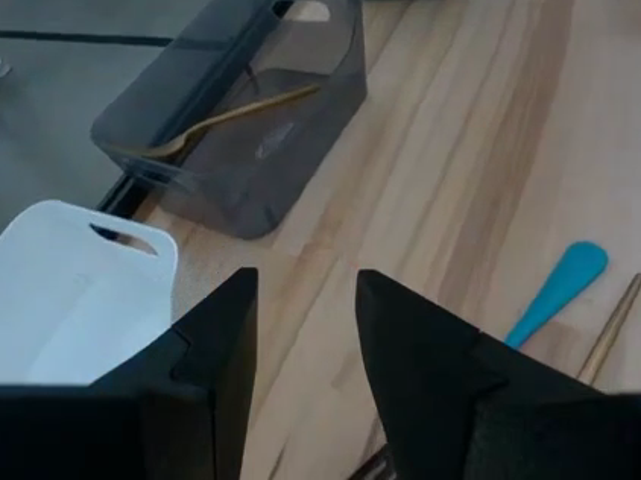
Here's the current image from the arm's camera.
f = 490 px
Operator question: is the blue handle located at x=582, y=262 on the right of the gripper?
=> Yep
Shift the hand to face the grey bin located at x=272, y=41: how much over and up or down, in centimetres? Use a full sentence.
=> Centering the claw on the grey bin located at x=272, y=41 means moving it 1.0 centimetres to the left and 4.7 centimetres up.
Measured only along the gripper's pointing direction, how far away from the fingertips is the blue handle located at x=582, y=262, in centimetres? Use a full sentence.
=> In the gripper's forward direction, the gap from the tips to the blue handle located at x=582, y=262 measures 14.4 centimetres.
Say the depth of the grey bin located at x=272, y=41. (Unit: centimetres) Use a full sentence.
=> The grey bin located at x=272, y=41 lies at roughly 46.1 centimetres from the camera.
